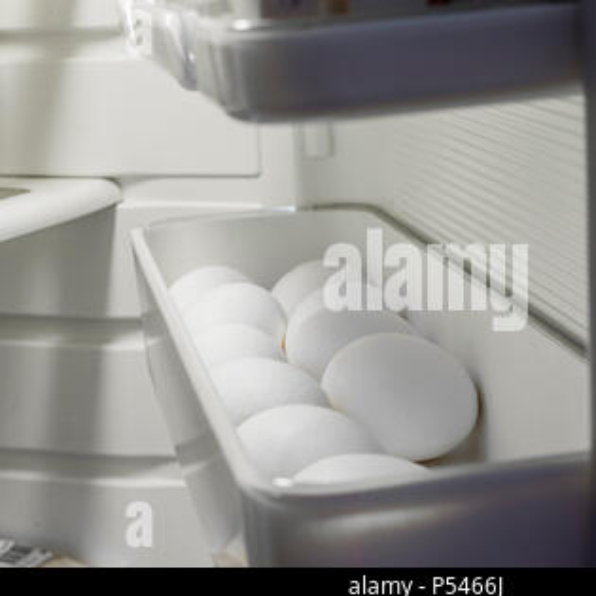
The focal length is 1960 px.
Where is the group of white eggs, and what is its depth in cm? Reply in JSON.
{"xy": [322, 379], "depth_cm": 78.9}
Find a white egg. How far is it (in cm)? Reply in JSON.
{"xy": [403, 394], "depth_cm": 76.4}
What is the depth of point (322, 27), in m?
0.561
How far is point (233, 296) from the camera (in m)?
0.884
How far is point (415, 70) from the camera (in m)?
0.566
